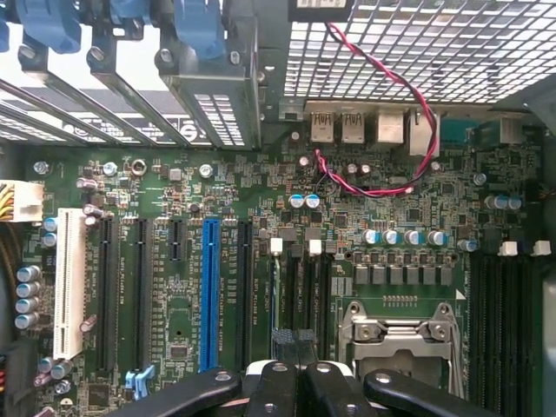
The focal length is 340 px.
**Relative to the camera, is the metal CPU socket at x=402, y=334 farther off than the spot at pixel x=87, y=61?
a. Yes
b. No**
a.

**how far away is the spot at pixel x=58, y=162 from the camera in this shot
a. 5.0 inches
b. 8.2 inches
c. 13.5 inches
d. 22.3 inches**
b.

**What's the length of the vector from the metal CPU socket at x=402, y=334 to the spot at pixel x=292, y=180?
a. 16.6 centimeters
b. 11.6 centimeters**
b.

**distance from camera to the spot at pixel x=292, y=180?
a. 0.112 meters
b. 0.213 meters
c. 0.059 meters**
b.

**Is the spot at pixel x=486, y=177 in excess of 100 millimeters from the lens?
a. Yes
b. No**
a.

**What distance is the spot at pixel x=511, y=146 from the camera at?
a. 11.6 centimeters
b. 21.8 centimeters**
b.

